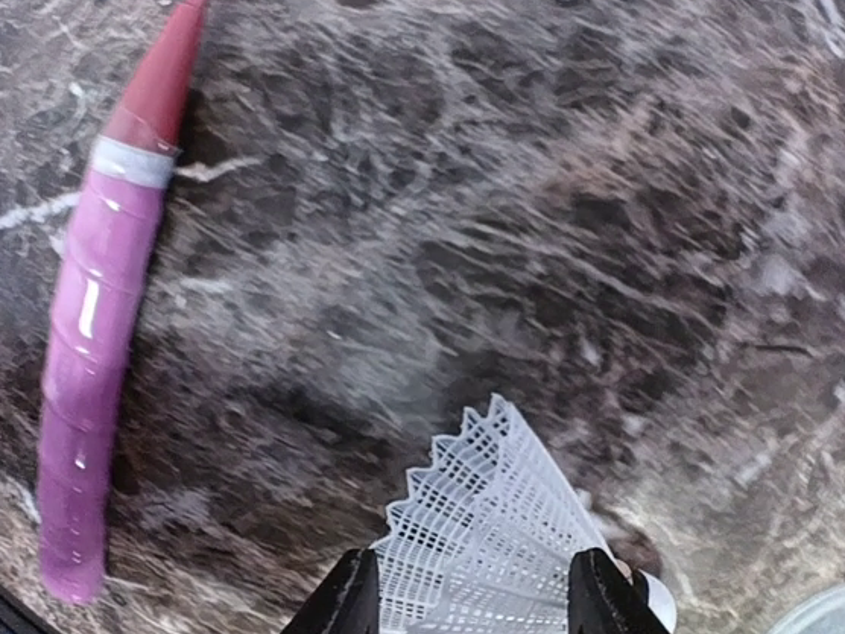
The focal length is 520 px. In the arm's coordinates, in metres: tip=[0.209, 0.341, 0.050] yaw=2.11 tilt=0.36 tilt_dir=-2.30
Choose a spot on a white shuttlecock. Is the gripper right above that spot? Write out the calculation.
White shuttlecock: pixel (491, 525)
Spot straight below the gripper: (490, 493)
Error right in the image ≈ 0.001 m
Error up in the image ≈ -0.011 m
Image right, in the arm's axes = (cos(yaw), sin(yaw)) = (cos(2.11), sin(2.11)) = (-0.513, 0.858)
Image up, in the arm's axes = (-sin(yaw), cos(yaw)) = (-0.858, -0.513)
Move = error right × image right + error up × image up = 0.001 × (-0.513, 0.858) + (-0.011) × (-0.858, -0.513) = (0.009, 0.007) m
Goal = tip + move = (0.209, 0.341) + (0.009, 0.007) = (0.218, 0.348) m
Length of the move = √(0.009² + 0.007²) = 0.011 m
Lined up (within 0.02 m)? 0.011 < 0.02, so yes
